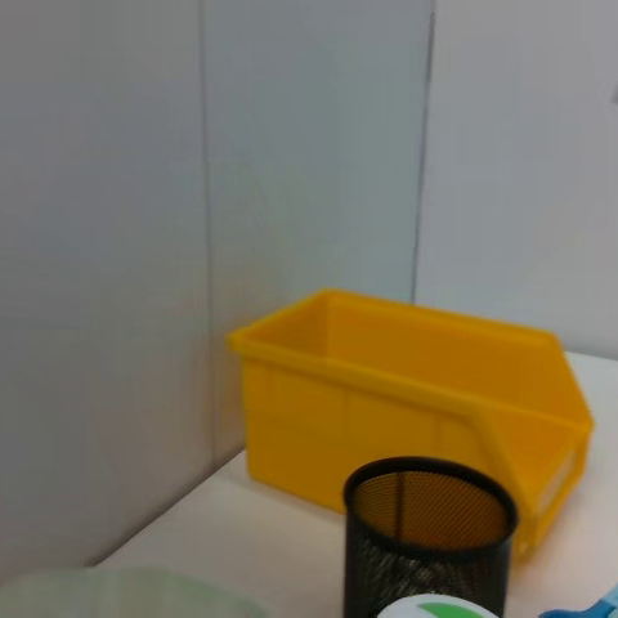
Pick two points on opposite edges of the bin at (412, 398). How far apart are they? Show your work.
Physical size ≈ 25.9 cm
Edge pixels: (228, 347), (583, 472)
Apparent size = √((583 - 228)² + (472 - 347)²) = 376 px
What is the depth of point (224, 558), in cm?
51.2
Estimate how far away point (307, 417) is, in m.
0.538
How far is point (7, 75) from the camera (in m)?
0.392
